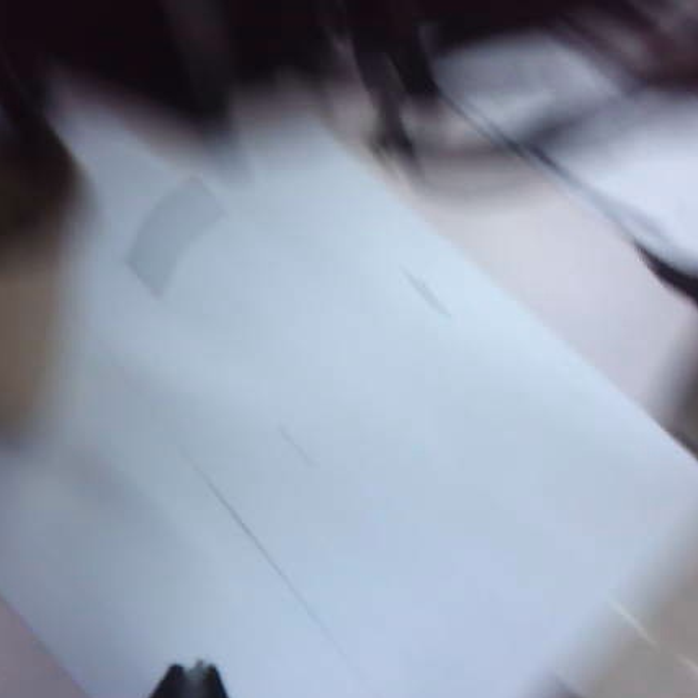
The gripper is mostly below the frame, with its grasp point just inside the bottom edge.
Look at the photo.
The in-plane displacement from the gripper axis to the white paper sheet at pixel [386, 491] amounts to 5.6 centimeters to the right and 10.2 centimeters down.
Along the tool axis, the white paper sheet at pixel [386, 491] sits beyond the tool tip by 18.2 centimeters.
